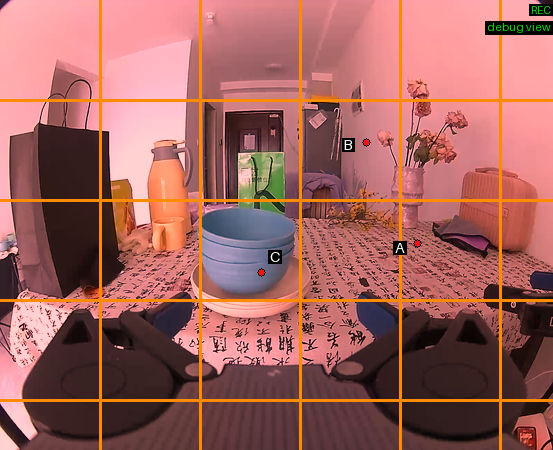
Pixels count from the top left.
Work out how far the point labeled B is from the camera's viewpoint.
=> about 233.0 cm
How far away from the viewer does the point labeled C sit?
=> about 34.3 cm
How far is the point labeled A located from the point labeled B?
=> about 191.1 cm
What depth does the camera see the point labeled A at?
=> about 71.1 cm
